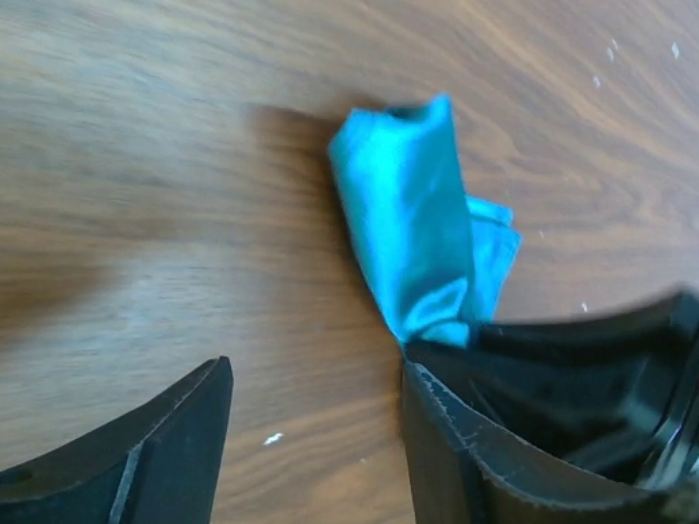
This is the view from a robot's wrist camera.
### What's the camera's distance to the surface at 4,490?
Approx. 59 millimetres

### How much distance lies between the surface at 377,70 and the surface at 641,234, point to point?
Approx. 323 millimetres

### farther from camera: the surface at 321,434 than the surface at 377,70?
Yes

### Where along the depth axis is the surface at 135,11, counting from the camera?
Approx. 155 millimetres

